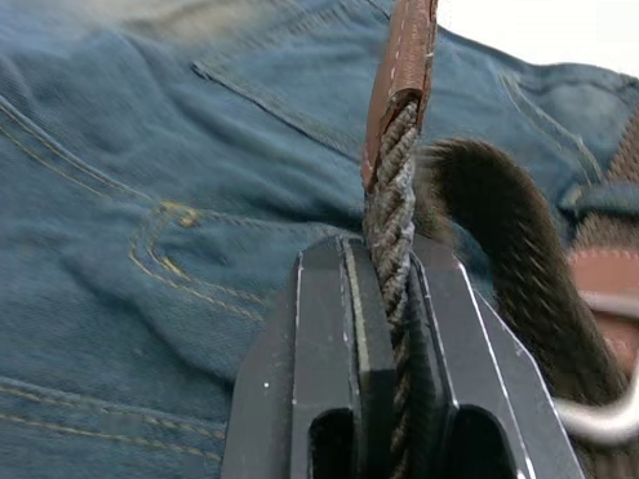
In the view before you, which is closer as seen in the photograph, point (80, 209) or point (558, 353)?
point (558, 353)

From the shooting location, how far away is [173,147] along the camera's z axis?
0.225 metres

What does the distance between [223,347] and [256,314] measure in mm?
14

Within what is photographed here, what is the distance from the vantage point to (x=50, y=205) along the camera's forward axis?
7.71 inches

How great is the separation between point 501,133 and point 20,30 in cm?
26.6

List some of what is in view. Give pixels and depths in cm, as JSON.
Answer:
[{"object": "silver buckle", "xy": [616, 364], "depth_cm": 11.7}, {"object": "braided belt", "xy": [390, 209], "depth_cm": 7.3}]

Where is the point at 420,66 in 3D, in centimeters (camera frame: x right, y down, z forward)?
(1.6, -2.7, 7.9)

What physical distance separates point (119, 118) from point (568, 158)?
210 mm

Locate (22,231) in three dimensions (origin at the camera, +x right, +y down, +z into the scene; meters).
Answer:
(-0.107, -0.003, 0.186)

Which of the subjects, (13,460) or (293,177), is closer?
(13,460)

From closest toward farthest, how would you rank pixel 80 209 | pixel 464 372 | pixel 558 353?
pixel 464 372 < pixel 558 353 < pixel 80 209

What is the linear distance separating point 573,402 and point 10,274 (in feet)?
0.570

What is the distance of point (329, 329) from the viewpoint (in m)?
0.064

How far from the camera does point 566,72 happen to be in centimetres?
29.8

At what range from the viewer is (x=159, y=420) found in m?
0.138

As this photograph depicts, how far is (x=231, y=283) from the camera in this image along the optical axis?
166mm

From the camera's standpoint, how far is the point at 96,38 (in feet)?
0.859

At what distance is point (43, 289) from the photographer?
0.552ft
